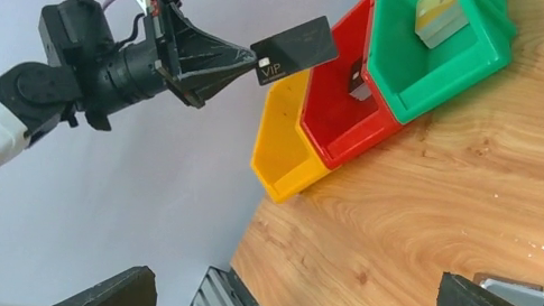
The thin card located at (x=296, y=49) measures 4.4 centimetres across.
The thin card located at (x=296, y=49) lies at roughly 48.6 centimetres from the camera.
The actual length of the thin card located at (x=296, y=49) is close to 7.9 centimetres.
